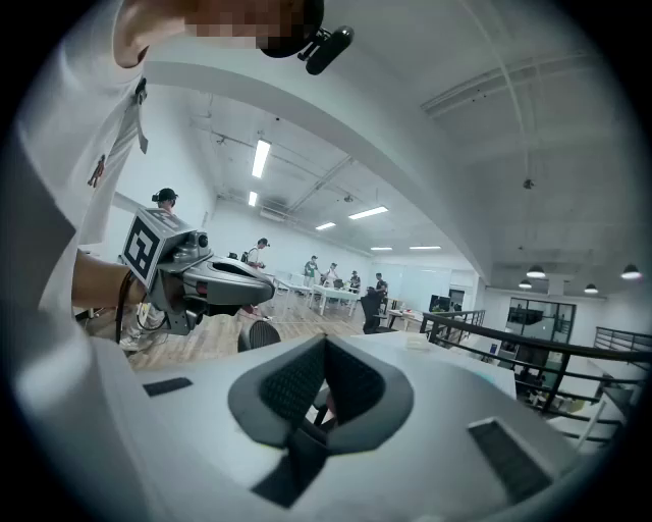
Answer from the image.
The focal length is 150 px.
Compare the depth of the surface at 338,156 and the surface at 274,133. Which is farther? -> Farther: the surface at 338,156
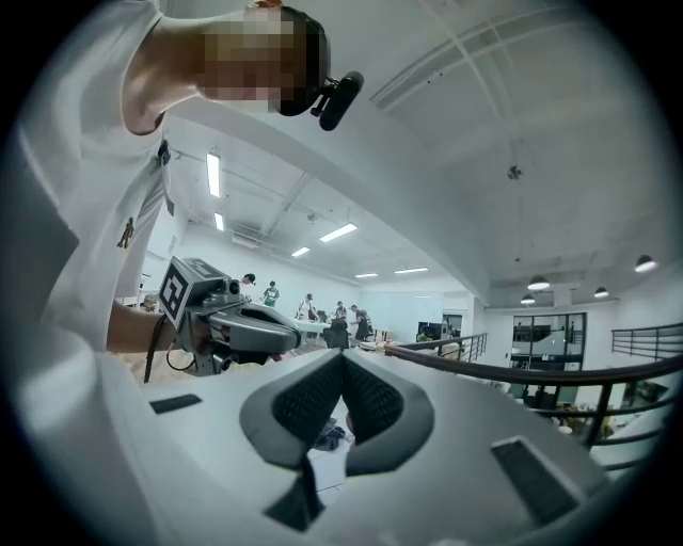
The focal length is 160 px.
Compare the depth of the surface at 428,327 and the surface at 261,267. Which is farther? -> Farther: the surface at 261,267
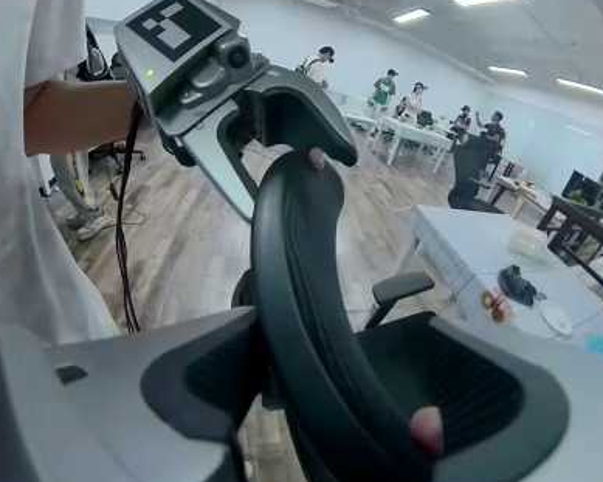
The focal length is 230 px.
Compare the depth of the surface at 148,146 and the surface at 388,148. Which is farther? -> Farther: the surface at 388,148
